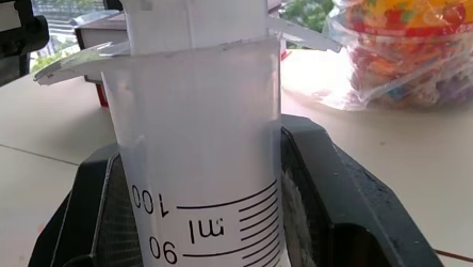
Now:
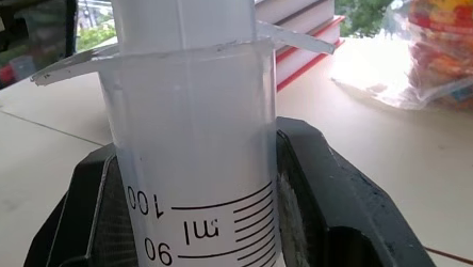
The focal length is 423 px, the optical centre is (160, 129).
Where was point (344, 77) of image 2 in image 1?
[291, 85]
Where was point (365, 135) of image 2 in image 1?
hidden
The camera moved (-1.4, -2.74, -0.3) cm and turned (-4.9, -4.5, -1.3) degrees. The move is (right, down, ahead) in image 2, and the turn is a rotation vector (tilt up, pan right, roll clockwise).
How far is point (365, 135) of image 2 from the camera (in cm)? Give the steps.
Same point in image 1: hidden, so can't triangulate
Depth ~ 37.7 cm
